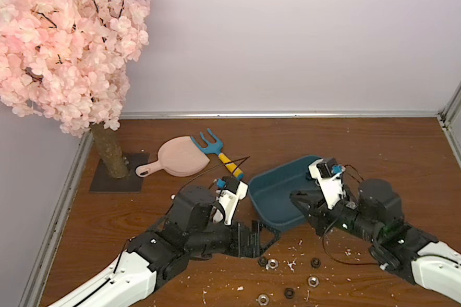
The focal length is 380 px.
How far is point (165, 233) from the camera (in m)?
0.631
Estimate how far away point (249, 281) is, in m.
0.891
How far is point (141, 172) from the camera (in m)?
1.060
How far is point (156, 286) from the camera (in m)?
0.576
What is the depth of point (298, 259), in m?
0.923
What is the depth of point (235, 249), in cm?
68.5
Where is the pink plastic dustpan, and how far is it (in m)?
(178, 156), 1.135 m
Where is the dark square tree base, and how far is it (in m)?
(132, 182), 1.073 m
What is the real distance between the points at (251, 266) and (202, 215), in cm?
34.7
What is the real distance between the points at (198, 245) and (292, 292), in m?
0.324
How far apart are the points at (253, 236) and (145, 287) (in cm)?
20.8
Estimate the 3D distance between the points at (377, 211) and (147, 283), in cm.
37.9
